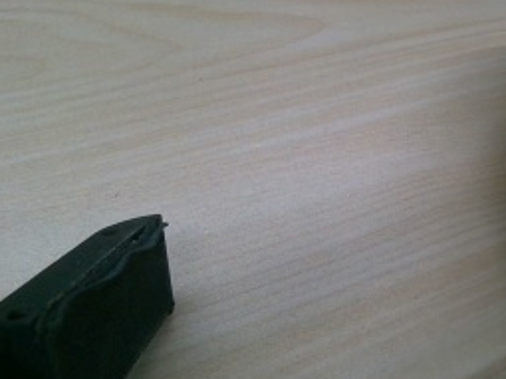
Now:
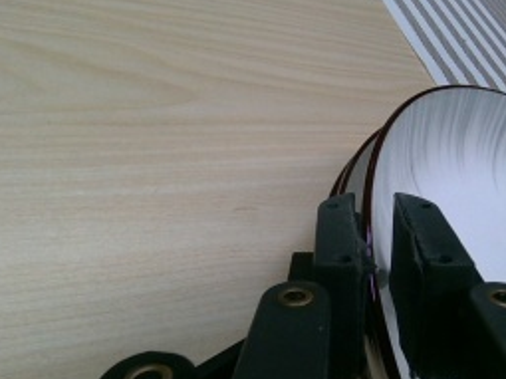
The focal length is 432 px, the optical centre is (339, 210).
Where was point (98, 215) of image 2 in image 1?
[282, 164]
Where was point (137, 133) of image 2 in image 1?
[286, 74]
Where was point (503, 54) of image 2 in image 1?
out of view
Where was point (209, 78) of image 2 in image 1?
[329, 1]
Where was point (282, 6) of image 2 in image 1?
out of view
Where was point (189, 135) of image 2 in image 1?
[335, 66]
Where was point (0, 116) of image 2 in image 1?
[156, 81]
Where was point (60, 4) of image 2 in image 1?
out of view
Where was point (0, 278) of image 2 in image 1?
[221, 244]
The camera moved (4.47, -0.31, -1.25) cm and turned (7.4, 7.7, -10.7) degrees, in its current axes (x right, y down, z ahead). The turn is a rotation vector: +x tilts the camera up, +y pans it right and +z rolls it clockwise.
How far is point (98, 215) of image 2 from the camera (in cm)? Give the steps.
In image 1: (282, 164)
Lens distortion: small
With the camera's turn undone = (282, 164) rotated by (-7.4, -7.7, 10.7) degrees = (227, 204)
Shift in x = 227 - 98 = 129 px
Pixels from centre = 227 - 339 = -112 px
Depth = (focal length * move right - pixels from centre * move ahead) / shift = (432 * 4.47 - (-112) * (-1.25)) / 129 = (1931.04 - 140) / 129 = 1791.04 / 129 = 13.9 cm
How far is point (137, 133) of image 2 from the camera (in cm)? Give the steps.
In image 1: (286, 74)
Lens distortion: small
With the camera's turn undone = (286, 74) rotated by (-7.4, -7.7, 10.7) degrees = (250, 118)
Shift in x = 250 - 137 = 113 px
Pixels from centre = 250 - 339 = -89 px
Depth = (focal length * move right - pixels from centre * move ahead) / shift = (432 * 4.47 - (-89) * (-1.25)) / 113 = (1931.04 - 111.25) / 113 = 1819.79 / 113 = 16.1 cm
